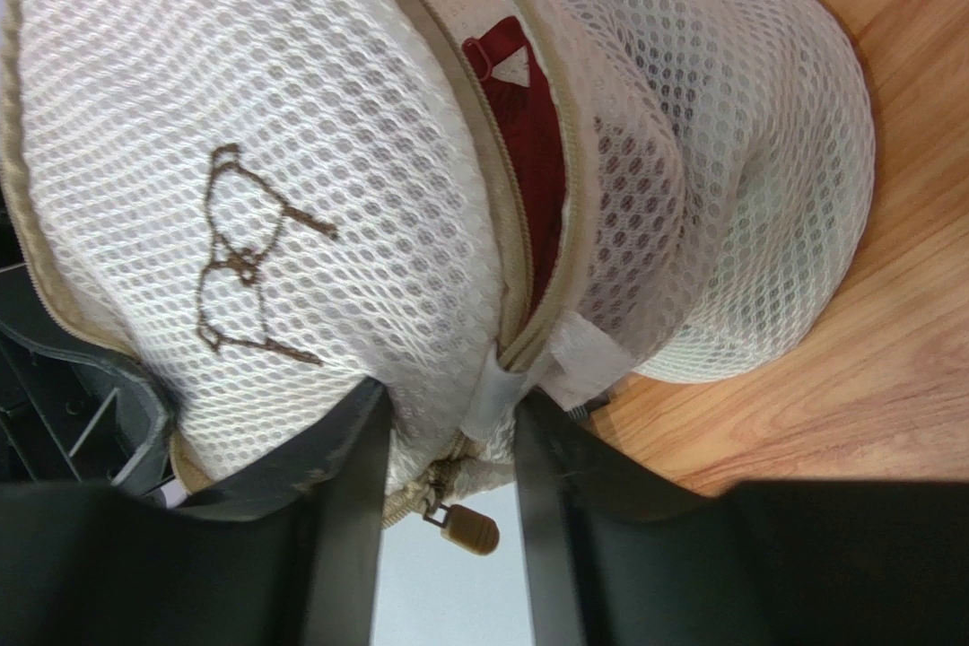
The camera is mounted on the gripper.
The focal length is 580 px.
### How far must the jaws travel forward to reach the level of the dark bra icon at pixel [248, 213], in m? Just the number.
0.014

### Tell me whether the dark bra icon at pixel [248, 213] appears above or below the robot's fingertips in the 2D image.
above

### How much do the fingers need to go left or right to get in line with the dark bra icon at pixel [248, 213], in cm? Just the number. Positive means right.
-4.3

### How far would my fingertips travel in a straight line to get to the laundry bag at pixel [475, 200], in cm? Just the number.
5.9

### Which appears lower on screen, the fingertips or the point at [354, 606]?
the point at [354, 606]

